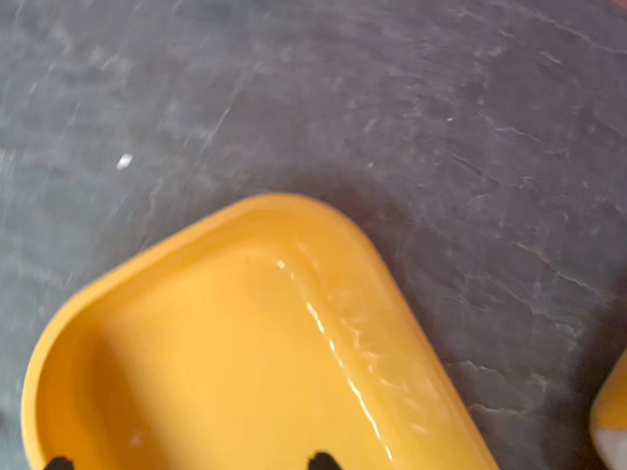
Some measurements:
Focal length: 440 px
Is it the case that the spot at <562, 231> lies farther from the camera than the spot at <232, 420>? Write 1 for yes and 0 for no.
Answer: 1
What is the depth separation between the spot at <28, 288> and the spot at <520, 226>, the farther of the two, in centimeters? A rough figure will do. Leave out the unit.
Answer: 12
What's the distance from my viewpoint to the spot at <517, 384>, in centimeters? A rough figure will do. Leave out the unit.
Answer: 30
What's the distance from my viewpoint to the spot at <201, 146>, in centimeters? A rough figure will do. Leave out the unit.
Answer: 25
